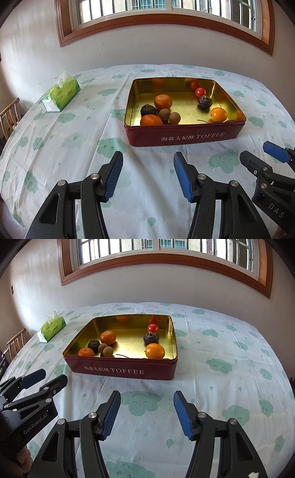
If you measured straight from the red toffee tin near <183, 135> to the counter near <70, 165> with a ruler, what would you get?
~21.4 cm

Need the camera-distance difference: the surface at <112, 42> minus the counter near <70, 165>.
~39.4 cm

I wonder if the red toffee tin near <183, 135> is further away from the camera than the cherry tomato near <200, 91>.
No

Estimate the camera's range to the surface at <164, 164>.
~17.8 cm

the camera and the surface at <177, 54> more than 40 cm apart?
Yes

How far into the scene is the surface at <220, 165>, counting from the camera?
~16.3 cm

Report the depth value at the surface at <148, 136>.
~18.5 cm

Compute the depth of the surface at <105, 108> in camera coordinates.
~29.1 cm

